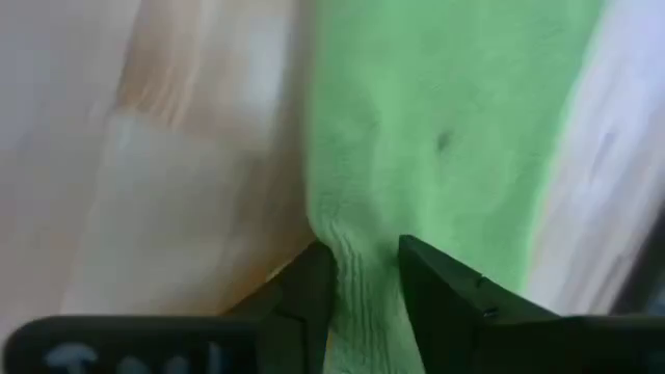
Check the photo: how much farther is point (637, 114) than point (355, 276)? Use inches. 4.2
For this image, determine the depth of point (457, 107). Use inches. 5.5
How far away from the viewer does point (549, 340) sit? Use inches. 1.8
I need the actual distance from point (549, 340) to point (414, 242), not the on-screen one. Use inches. 2.2
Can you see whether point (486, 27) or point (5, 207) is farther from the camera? point (486, 27)
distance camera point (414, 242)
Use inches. 3.9
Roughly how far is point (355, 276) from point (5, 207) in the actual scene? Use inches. 3.8
